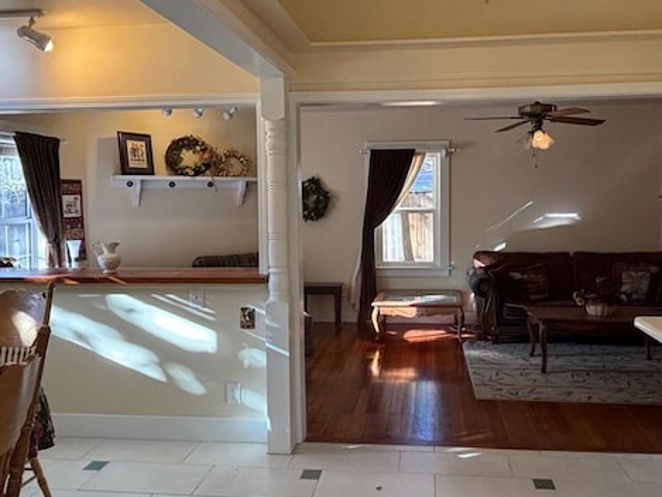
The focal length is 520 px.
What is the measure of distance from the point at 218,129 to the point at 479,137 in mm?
3084

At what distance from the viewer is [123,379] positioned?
3.44m

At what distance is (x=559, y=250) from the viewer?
242 inches

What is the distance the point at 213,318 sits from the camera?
130 inches

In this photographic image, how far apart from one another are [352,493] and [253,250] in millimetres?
3657

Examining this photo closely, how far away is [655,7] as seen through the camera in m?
2.63

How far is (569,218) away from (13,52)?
568cm

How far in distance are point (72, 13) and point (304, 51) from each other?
1.32m

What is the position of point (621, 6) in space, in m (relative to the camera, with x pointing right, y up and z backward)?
(1.59, 1.33, -2.65)

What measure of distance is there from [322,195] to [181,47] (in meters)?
3.54

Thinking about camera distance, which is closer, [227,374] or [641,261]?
[227,374]

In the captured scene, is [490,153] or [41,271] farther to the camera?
[490,153]

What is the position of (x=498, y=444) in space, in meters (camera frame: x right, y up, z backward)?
(1.03, -1.19, -3.15)

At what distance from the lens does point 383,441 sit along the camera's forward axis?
3262 millimetres

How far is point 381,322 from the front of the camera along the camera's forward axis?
5734 millimetres

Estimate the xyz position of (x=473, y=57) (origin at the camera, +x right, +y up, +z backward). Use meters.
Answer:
(0.81, 1.09, -2.84)

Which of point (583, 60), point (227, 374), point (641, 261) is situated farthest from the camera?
point (641, 261)

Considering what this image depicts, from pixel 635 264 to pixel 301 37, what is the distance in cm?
467

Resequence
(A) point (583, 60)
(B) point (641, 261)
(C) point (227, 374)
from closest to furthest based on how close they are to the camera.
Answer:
(A) point (583, 60)
(C) point (227, 374)
(B) point (641, 261)

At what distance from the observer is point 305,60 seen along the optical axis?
3.01m

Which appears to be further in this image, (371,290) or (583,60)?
(371,290)

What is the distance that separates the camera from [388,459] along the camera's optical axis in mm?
3012

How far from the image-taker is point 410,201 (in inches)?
255
